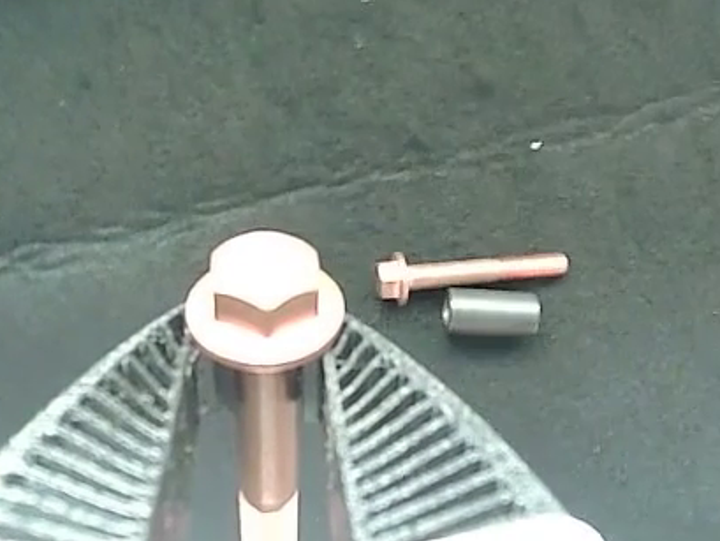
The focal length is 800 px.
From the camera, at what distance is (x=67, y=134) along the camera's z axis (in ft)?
0.982

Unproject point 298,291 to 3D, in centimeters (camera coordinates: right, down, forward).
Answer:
(-0.8, 0.3, 10.9)

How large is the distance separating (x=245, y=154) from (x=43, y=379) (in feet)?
0.376

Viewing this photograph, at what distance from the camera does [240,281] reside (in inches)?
4.25

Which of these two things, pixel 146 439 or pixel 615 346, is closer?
pixel 146 439

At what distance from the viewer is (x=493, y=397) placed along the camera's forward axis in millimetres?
318

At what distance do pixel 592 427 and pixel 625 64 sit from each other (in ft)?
0.471

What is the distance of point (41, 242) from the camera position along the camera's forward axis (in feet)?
0.986

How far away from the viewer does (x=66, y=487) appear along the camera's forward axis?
0.085 meters

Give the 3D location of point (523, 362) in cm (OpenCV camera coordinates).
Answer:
(6.4, 3.5, 31.8)

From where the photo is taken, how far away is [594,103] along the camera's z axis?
31.6 cm

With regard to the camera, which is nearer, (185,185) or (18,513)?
(18,513)

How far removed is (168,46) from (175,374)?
0.225 m

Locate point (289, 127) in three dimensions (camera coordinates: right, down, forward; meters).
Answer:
(-0.027, -0.055, 0.304)

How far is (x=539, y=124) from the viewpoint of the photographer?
314 millimetres

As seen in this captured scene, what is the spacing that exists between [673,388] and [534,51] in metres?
0.143

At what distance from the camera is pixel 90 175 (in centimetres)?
30.0

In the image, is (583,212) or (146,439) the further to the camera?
(583,212)

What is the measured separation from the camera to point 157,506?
0.088 meters

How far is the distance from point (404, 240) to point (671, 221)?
0.107 meters

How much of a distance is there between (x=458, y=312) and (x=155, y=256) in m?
0.118
